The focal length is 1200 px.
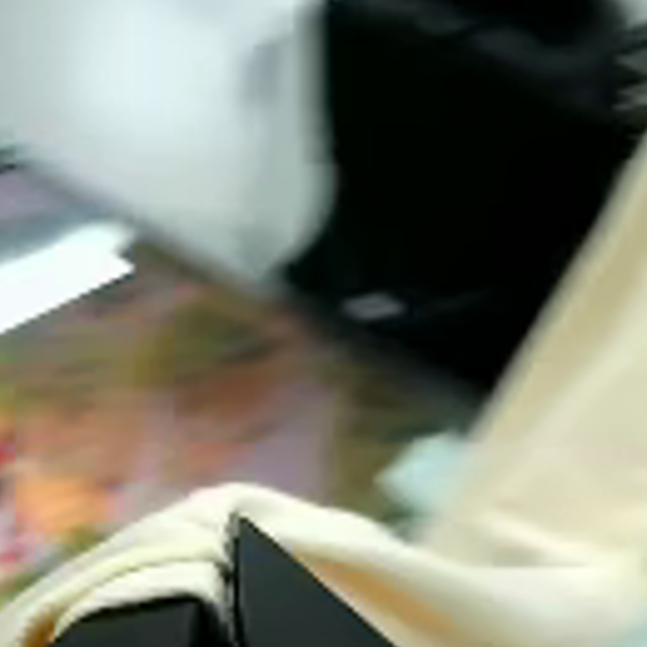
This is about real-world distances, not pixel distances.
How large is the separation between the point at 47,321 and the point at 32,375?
94 mm

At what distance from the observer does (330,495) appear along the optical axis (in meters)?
1.11

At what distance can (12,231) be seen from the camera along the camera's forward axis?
1.32 meters

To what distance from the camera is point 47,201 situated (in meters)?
1.39

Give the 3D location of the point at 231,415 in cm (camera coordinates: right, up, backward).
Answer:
(-8.9, -9.0, -116.0)

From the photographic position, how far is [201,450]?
110.0cm

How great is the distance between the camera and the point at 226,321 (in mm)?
1296

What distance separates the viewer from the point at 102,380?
3.742ft

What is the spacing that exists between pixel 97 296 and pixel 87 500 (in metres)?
0.32

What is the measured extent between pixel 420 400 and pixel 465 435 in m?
0.06

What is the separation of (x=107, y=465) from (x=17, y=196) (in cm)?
46.6

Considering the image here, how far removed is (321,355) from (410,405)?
0.363 ft

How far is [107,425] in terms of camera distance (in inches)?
42.81

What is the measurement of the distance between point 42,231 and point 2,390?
0.987 feet

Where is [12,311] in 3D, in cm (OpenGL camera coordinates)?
(-31.4, 1.3, -119.1)

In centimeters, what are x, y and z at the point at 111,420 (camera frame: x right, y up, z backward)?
(-19.6, -9.0, -109.5)

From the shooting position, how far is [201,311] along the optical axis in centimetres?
129.7

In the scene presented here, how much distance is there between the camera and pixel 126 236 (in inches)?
54.28
